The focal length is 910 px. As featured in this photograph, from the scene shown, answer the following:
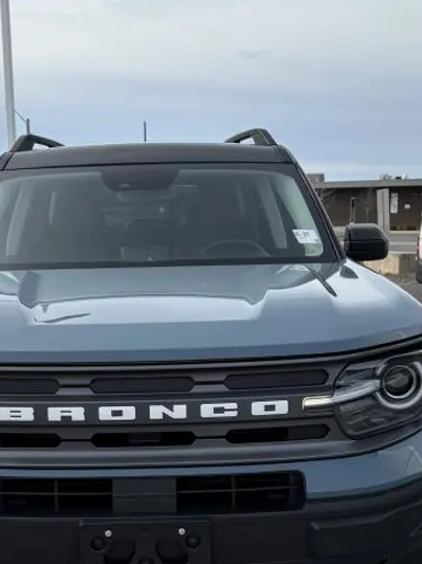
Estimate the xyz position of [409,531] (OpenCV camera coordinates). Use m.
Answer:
(0.58, 0.72, 2.63)

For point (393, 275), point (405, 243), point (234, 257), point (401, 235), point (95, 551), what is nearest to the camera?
point (95, 551)

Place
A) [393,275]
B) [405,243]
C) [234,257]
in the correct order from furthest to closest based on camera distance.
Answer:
[405,243], [393,275], [234,257]

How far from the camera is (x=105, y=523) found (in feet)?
7.95

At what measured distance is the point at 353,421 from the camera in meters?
2.65

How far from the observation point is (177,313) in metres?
2.79

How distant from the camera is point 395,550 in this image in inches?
103

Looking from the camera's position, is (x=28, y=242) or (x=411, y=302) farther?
(x=28, y=242)

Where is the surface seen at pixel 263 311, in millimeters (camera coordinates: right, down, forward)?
(161, 92, 2815)

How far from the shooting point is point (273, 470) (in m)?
2.52

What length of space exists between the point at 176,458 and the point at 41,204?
206cm

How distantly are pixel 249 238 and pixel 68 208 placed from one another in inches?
33.1

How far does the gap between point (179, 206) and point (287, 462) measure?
1989mm

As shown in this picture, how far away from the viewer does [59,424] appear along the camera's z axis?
2515 millimetres

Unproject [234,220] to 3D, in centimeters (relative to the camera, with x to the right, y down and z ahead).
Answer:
(10, -28, 423)

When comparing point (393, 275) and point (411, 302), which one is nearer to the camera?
point (411, 302)

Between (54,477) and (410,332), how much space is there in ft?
3.79

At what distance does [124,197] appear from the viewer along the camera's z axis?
14.1ft

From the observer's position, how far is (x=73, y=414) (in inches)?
98.8

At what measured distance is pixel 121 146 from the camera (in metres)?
4.76

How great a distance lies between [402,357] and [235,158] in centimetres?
203

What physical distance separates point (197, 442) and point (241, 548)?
1.03 feet
